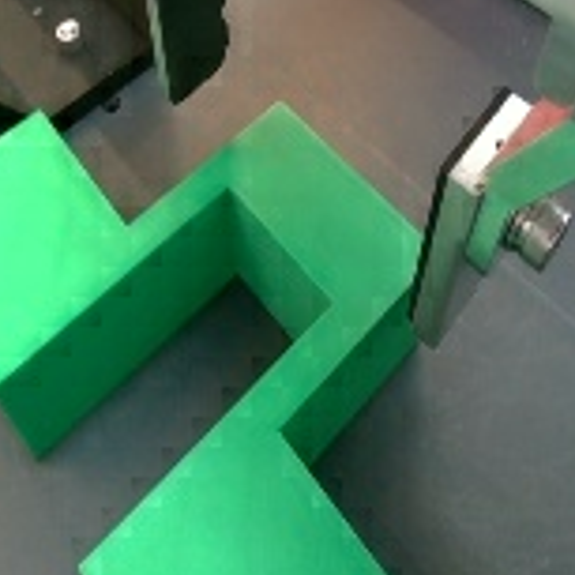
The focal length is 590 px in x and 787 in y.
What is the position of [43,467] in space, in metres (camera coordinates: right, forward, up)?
(-0.066, 0.156, -0.037)

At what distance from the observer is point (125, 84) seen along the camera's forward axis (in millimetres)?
228

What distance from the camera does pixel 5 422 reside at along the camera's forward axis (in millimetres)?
163

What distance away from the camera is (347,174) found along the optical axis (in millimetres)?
162

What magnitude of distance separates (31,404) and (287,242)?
72 millimetres

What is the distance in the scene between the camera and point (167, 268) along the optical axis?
0.16 metres

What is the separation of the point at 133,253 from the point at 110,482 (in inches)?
1.82

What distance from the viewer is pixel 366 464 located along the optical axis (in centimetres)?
15.5

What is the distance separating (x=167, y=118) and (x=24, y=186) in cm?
6.9

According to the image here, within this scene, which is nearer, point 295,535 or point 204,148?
point 295,535

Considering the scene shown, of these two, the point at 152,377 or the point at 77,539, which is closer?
the point at 77,539

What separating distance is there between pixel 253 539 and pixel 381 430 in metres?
0.05

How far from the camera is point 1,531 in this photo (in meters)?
0.15

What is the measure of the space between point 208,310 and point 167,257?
26 mm

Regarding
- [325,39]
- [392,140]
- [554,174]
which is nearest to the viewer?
[554,174]

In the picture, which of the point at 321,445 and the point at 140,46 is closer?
the point at 321,445

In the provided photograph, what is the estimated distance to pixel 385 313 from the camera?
142 millimetres

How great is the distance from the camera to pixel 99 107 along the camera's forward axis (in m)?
0.22

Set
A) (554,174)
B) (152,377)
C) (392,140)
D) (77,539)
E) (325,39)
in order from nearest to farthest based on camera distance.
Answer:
(554,174), (77,539), (152,377), (392,140), (325,39)

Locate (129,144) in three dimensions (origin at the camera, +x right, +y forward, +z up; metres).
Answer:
(-0.058, 0.214, 0.039)

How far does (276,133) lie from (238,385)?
0.183 feet

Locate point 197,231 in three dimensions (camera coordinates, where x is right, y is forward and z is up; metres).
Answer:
(-0.025, 0.161, 0.012)

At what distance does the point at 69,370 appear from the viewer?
150 mm
